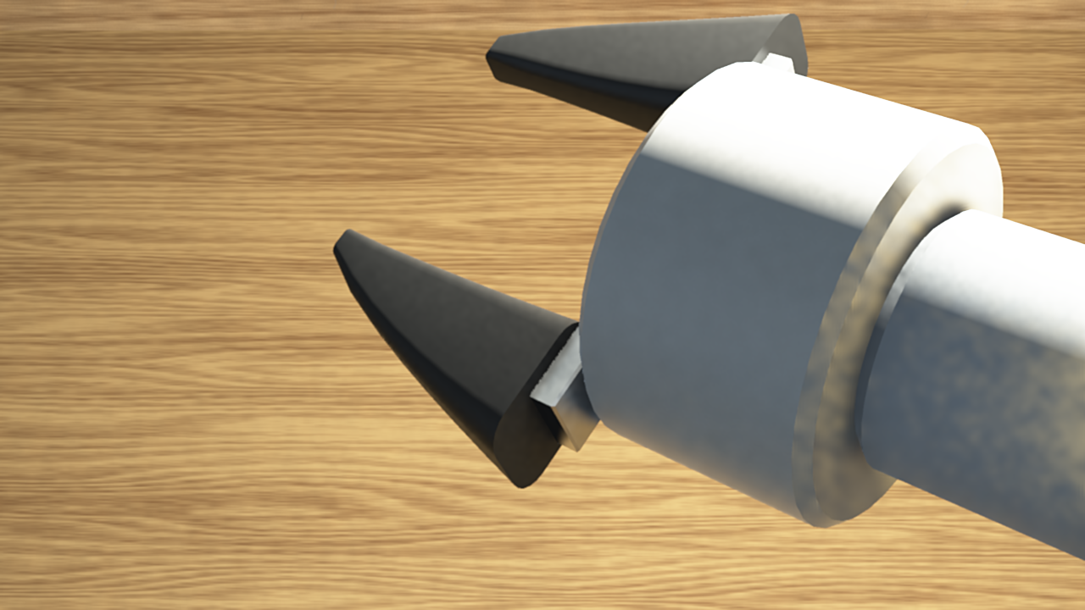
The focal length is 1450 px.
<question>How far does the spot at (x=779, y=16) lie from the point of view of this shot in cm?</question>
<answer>30.6 centimeters</answer>
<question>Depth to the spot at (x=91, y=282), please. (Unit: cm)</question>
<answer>78.3 centimeters</answer>
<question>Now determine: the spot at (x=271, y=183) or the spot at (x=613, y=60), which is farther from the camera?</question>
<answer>the spot at (x=271, y=183)</answer>
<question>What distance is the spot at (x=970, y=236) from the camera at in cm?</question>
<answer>24.8 centimeters</answer>
